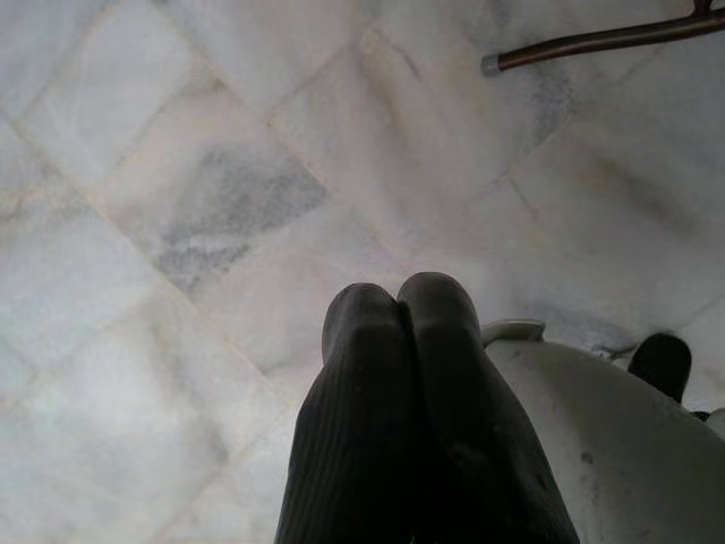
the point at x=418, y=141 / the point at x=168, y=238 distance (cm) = 38.5
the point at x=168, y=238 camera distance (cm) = 66.3
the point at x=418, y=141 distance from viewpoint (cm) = 64.4
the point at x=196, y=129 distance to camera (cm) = 65.6
